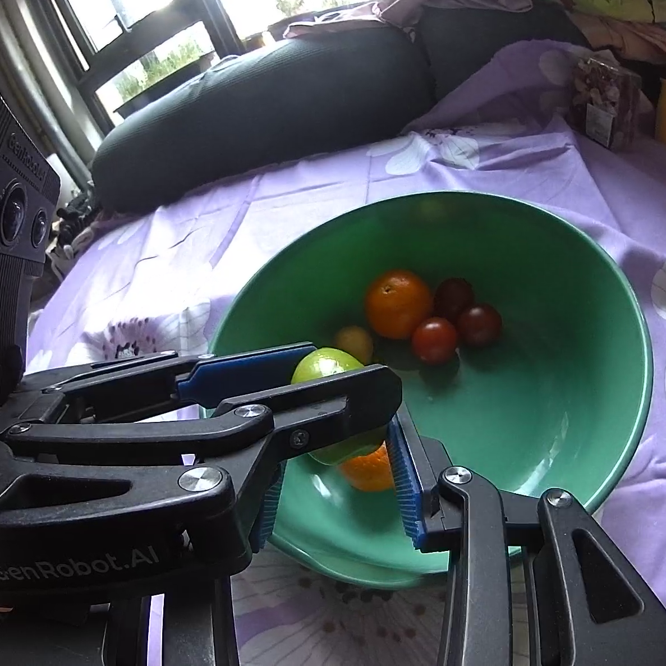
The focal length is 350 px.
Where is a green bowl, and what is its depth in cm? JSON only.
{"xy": [543, 408], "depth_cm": 15.8}
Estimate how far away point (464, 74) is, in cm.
38.5
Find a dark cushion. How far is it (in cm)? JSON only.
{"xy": [301, 97], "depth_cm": 45.8}
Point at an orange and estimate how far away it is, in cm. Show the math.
Location: (397, 297)
Opposite edges: (373, 328), (420, 279)
Size in the image = √((420 - 373)² + (328 - 279)²) = 68 px
Physical size ≈ 4.2 cm
Distance from the camera = focal length × physical size / size in the image = 350 × 4.2 / 68 = 21.6 cm
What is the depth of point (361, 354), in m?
0.21
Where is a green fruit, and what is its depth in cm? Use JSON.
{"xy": [329, 361], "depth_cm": 12.0}
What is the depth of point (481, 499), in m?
0.07
